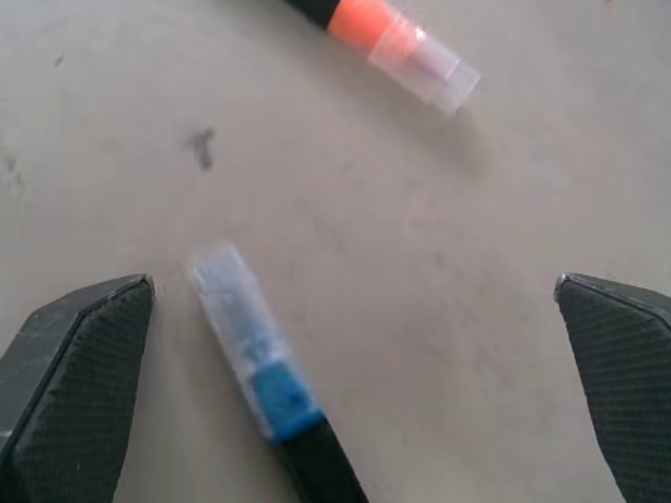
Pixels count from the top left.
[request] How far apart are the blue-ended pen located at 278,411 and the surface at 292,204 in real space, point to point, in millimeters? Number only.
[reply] 39
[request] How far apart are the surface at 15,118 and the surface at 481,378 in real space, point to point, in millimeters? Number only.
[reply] 98
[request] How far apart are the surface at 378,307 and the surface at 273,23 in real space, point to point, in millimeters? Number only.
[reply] 61
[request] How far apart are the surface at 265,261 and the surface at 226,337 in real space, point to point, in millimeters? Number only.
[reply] 16
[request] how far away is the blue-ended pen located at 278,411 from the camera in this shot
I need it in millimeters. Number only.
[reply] 98
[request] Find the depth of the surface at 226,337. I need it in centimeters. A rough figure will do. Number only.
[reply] 10
